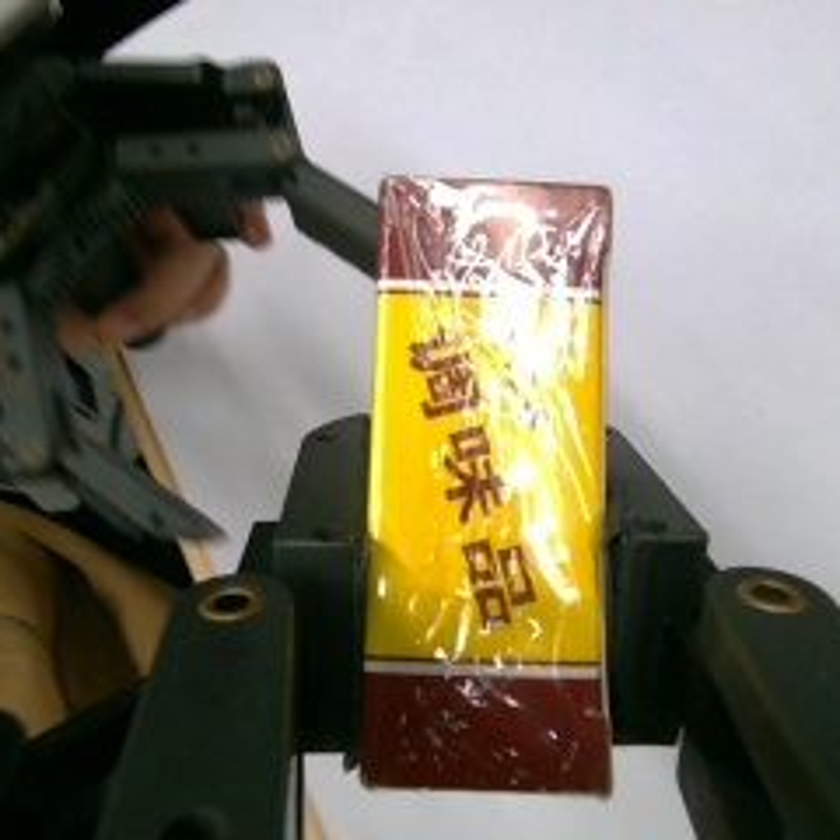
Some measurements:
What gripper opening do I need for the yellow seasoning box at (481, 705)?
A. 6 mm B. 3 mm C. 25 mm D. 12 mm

C

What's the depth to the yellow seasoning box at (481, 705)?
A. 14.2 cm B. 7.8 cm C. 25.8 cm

B

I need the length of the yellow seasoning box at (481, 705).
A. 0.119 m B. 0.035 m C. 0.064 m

C

